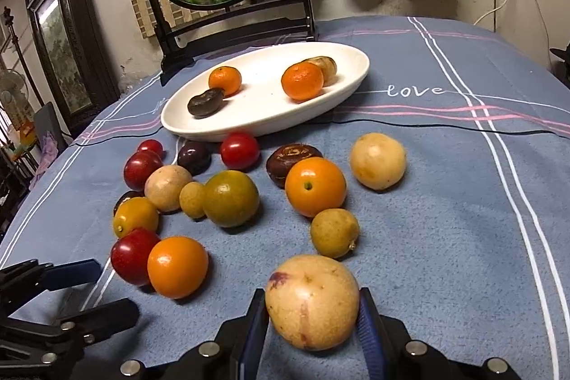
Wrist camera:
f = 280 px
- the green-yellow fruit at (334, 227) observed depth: 5.8 inches.
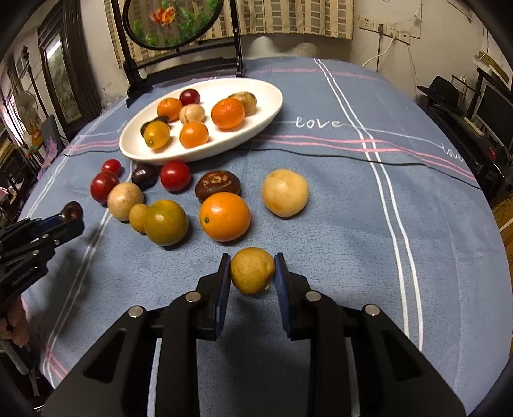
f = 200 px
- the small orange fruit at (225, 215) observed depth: 5.3 inches.
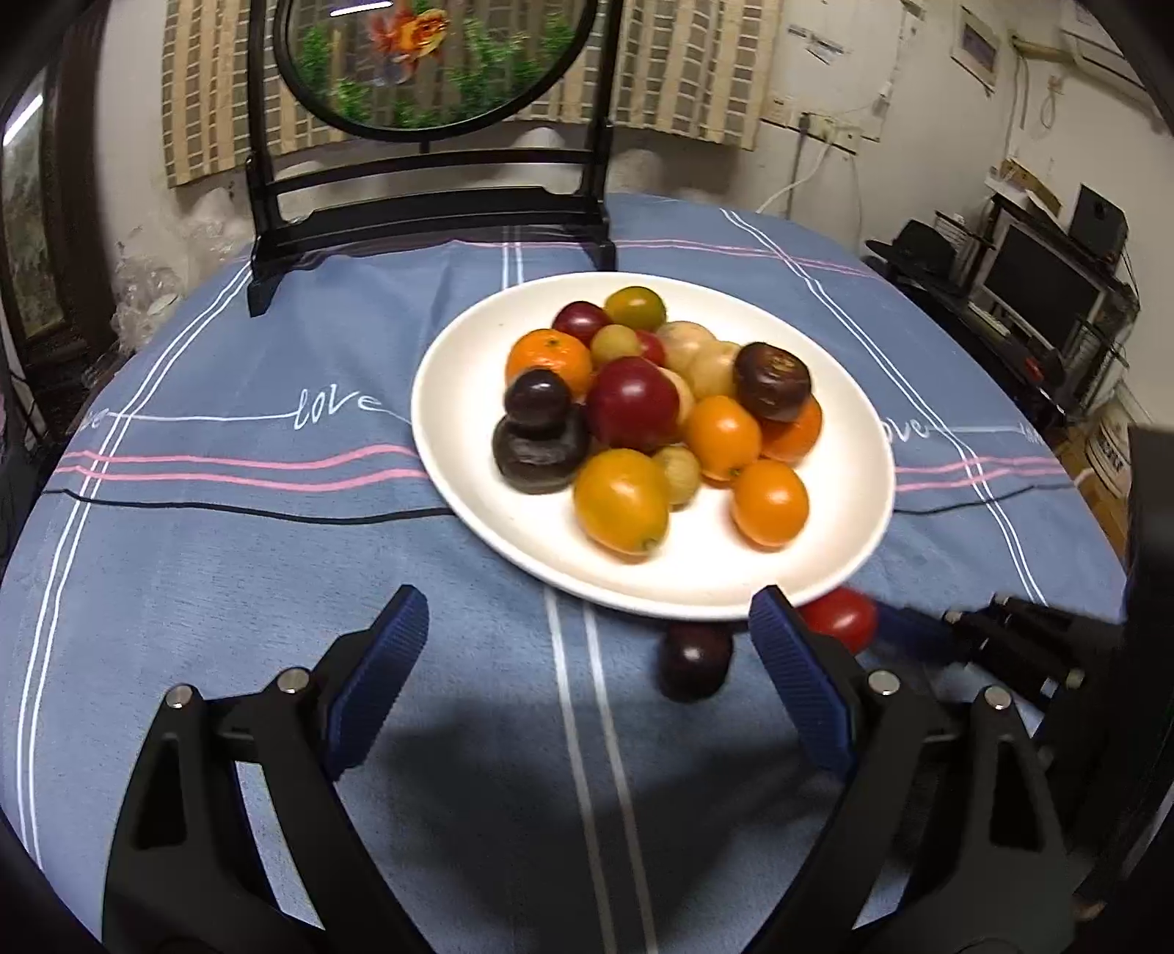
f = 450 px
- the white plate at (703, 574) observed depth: 7.1 inches.
